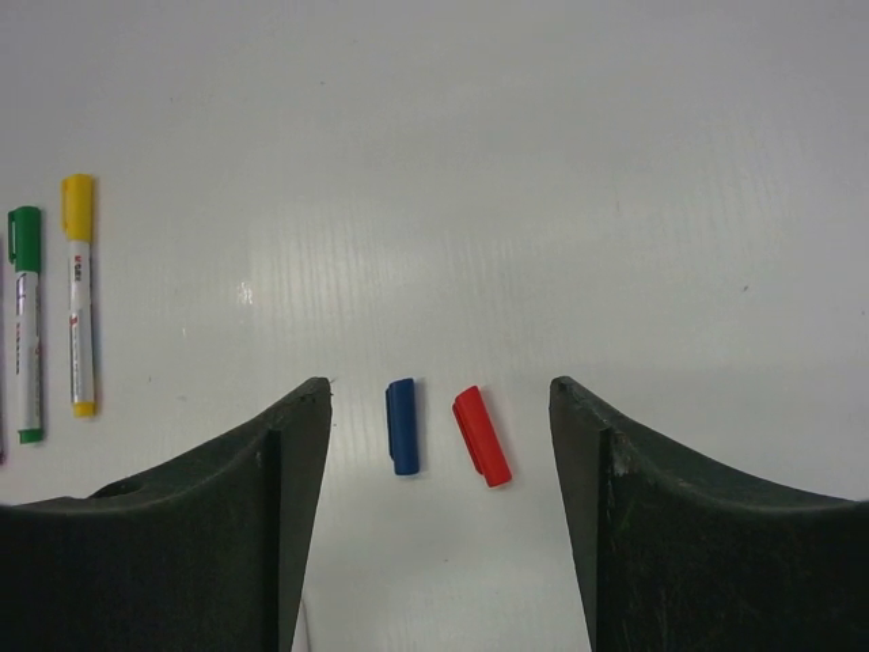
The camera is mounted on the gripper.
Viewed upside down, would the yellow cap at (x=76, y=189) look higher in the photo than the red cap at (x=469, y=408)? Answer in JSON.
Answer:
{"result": "no"}
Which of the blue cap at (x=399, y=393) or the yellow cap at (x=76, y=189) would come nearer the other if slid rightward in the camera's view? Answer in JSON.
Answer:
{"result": "the yellow cap"}
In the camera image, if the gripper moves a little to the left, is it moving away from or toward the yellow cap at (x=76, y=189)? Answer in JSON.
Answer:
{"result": "toward"}
